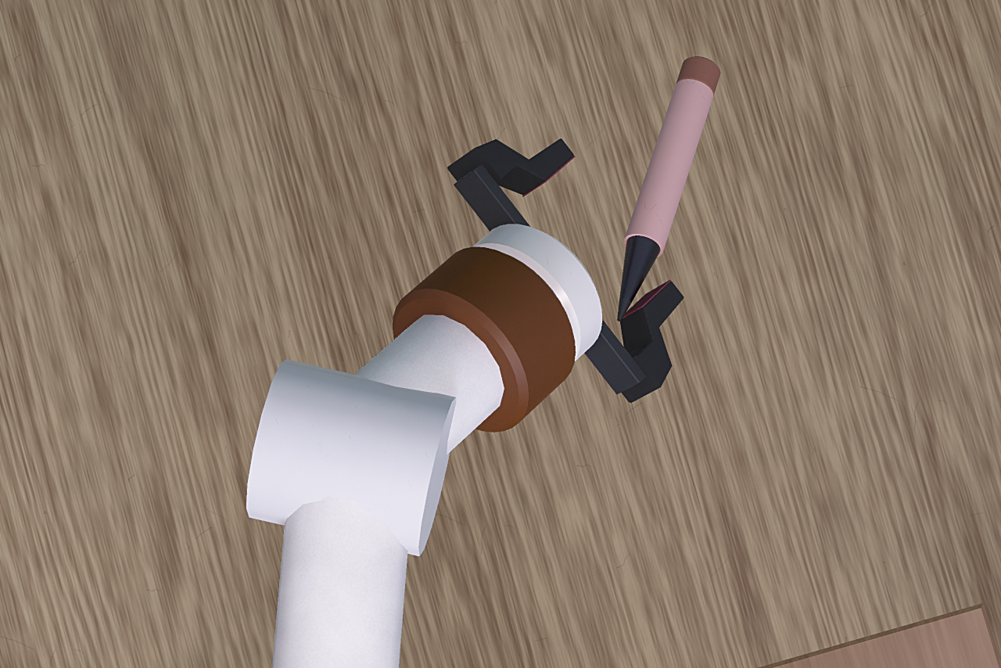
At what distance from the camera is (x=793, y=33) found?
2229 mm

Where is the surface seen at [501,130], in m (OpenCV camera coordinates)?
(0.001, -0.147, 2.232)

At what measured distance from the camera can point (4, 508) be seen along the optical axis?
2.218 meters

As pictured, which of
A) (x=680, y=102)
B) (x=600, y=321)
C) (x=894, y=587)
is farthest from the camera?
(x=894, y=587)

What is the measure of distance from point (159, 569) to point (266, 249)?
243 mm

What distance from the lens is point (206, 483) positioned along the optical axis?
2213mm

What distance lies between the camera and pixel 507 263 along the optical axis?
1.304 meters

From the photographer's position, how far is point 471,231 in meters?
2.224

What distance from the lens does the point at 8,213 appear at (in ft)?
7.359

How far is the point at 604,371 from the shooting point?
135.8 centimetres

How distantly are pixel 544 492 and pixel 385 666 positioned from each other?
3.175 ft

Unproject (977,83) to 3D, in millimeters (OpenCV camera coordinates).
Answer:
(343, -180, 2218)

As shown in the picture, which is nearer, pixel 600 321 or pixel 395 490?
pixel 395 490

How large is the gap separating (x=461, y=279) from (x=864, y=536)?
944 mm

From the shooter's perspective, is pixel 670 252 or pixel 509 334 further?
pixel 670 252

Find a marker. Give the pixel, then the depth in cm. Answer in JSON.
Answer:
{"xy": [667, 174], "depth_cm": 139.5}

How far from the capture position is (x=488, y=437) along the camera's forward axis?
2.206 metres

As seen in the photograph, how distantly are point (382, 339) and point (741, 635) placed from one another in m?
0.332
